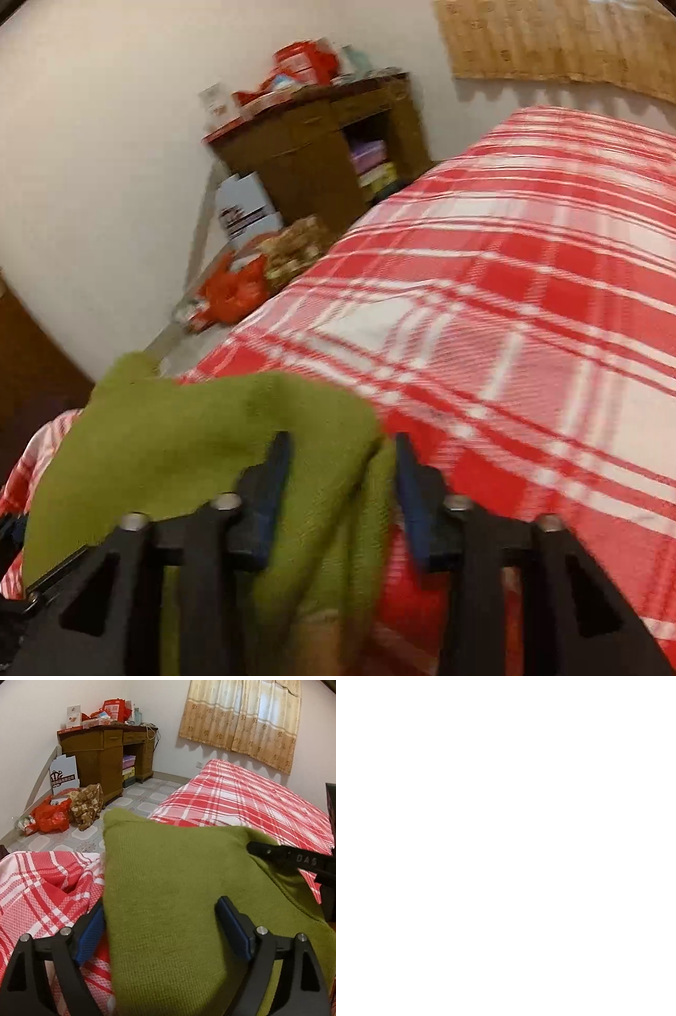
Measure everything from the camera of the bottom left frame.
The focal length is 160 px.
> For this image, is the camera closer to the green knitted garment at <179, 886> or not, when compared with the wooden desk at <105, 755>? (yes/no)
Yes
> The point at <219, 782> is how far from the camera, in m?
0.449m
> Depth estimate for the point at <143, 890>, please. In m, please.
0.101m
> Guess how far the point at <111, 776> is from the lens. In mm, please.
1230mm
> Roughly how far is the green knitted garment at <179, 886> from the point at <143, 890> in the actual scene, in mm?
26mm
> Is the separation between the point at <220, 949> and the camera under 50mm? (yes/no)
No
